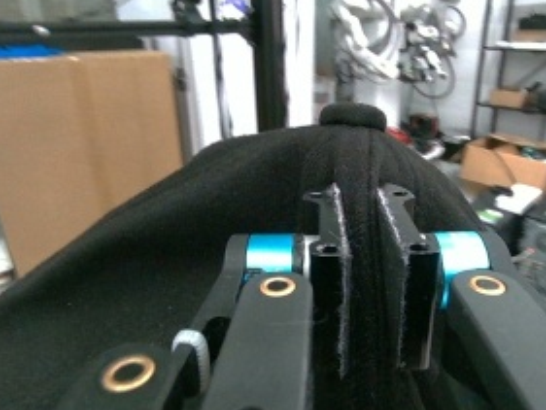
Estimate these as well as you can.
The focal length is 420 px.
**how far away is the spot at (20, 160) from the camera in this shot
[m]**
1.65 meters.

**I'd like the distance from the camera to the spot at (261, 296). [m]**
0.07 meters.

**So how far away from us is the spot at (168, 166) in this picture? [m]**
1.96 meters.

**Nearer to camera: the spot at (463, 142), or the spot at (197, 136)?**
The spot at (197, 136).

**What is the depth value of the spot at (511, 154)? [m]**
2.28 meters.

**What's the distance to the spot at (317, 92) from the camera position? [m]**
2.99 meters.

